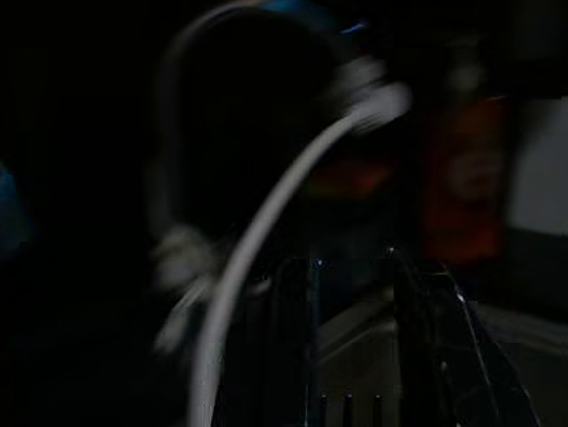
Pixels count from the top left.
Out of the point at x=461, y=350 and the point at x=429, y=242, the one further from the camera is the point at x=429, y=242.
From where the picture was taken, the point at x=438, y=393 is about 6.9 cm away.
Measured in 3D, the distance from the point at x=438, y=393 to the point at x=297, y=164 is 27.5 cm.
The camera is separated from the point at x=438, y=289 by 8.5 cm.
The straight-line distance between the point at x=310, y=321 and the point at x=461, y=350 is 2.3 cm.
